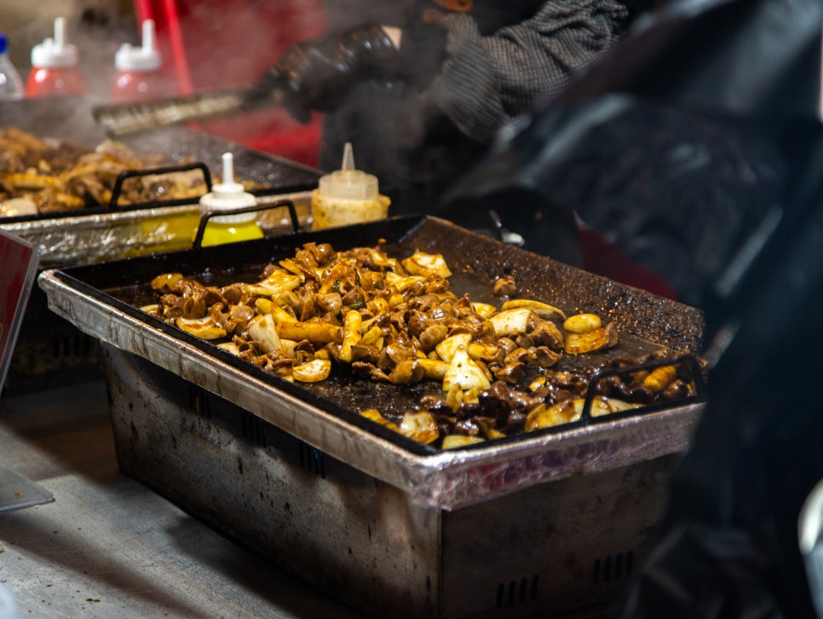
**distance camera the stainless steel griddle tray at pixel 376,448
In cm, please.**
126.8 centimetres.

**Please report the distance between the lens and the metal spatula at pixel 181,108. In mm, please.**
2324 millimetres.

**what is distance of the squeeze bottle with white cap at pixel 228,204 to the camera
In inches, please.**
71.1 inches.

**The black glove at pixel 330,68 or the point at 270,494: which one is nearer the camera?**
The point at 270,494.

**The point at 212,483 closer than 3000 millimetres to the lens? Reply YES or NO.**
YES.

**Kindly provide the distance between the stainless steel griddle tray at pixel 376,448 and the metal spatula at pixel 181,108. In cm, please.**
117.6 centimetres.

